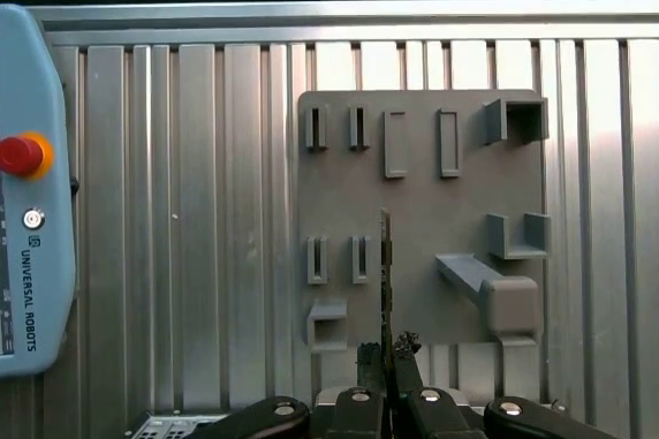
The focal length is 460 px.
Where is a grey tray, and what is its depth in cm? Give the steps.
Location: (415, 201)
Opposite edges: (421, 92), (424, 342)
Size in pixels = sqrt((424 - 421)**2 + (342 - 92)**2) = 250 px
Physical size ~ 21.3 cm
Distance = focal length * physical size / size in pixels = 460 * 21.3 / 250 = 39.2 cm
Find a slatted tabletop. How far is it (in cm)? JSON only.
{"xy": [196, 237], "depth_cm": 39.0}
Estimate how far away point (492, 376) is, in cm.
39.3
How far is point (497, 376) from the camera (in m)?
0.39
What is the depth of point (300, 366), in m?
0.39
